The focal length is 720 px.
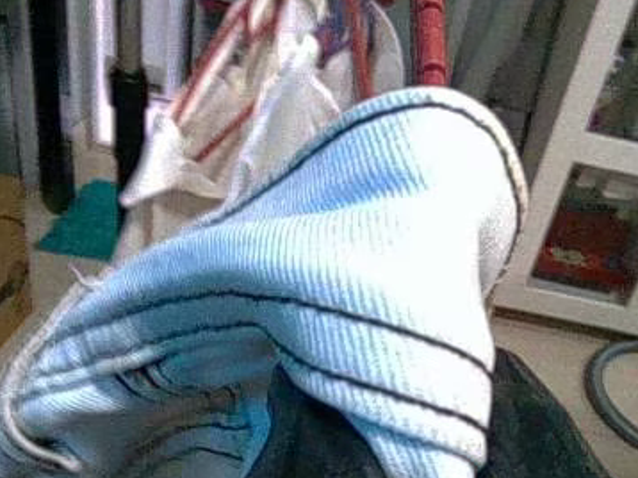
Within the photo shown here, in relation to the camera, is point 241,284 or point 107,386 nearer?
point 241,284

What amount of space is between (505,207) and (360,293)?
25mm

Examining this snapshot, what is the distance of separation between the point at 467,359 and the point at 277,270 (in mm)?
21

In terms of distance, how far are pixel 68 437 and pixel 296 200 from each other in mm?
59

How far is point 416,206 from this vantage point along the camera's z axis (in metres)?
0.07

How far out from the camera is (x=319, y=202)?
8.4 cm

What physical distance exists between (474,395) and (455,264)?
1.3 centimetres

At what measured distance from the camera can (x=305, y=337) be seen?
0.227ft

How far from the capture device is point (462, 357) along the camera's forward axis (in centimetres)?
6.5

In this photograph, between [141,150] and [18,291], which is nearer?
[141,150]

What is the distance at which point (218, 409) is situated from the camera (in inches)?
4.34

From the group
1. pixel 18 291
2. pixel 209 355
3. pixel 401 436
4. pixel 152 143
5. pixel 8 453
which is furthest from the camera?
pixel 18 291

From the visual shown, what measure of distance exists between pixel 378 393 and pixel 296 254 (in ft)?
0.06

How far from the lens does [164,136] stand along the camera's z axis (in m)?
0.52

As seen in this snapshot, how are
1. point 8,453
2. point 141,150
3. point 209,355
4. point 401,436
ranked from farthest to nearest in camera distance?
1. point 141,150
2. point 8,453
3. point 209,355
4. point 401,436

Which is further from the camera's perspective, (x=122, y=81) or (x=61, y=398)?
(x=122, y=81)

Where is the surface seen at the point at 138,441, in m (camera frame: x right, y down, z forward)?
(-0.030, 0.034, 0.117)

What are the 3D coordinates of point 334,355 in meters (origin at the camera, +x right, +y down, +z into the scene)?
(0.001, 0.011, 0.066)

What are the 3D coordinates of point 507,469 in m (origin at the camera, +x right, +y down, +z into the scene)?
(0.018, 0.021, 0.064)

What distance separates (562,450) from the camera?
6.7 centimetres

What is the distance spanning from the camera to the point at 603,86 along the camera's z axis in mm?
1293

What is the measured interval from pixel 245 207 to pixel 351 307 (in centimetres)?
4.2

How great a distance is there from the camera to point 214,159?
0.54 m
